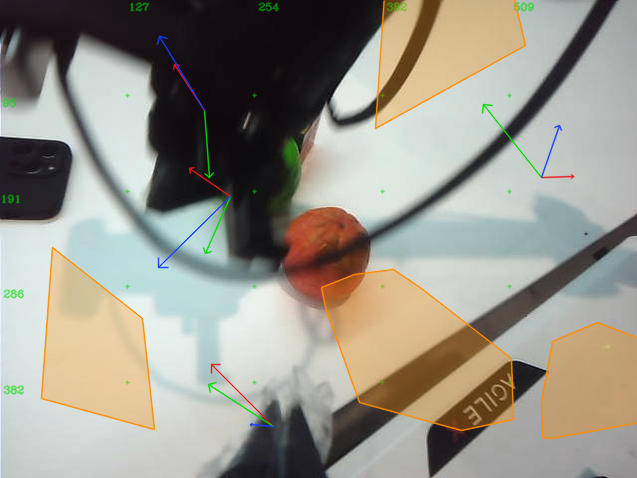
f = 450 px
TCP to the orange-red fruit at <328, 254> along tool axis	22.1 cm
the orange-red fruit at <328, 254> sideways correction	0.8 cm right
